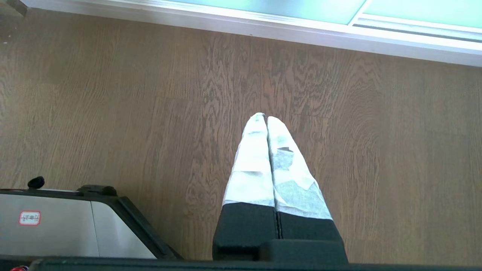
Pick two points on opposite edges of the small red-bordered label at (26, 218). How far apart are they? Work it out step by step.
Real size ≈ 3.3 cm
Edge pixels: (19, 218), (40, 218)
Apparent size = 40 - 19 = 21 px
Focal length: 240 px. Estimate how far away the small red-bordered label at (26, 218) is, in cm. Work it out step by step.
Distance from the camera = focal length · real size / apparent size = 240 · 3.3 / 21 = 37.7 cm
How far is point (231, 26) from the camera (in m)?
0.706
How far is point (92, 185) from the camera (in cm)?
61.0
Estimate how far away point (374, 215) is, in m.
0.675
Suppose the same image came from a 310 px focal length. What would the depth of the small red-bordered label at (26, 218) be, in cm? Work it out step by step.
Distance from the camera = focal length · real size / apparent size = 310 · 3.3 / 21 = 48.7 cm
